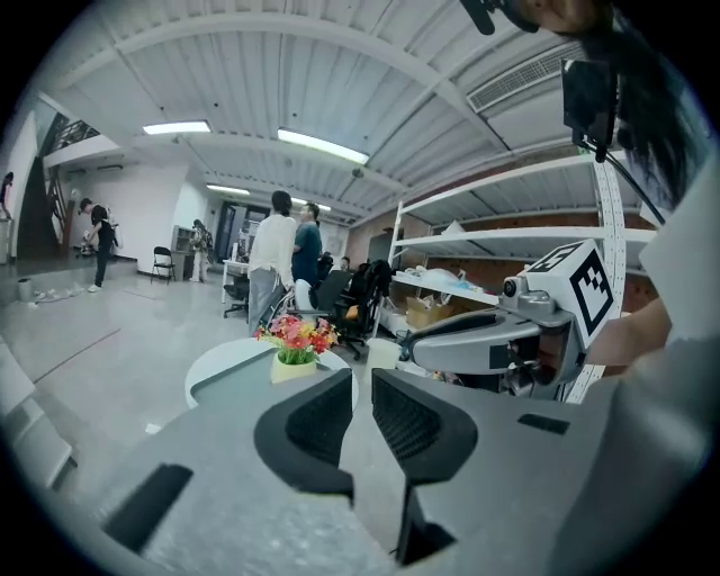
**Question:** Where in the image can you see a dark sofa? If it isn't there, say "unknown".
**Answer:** unknown

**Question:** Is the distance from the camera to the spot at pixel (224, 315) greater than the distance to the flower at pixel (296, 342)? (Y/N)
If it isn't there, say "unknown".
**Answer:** Y

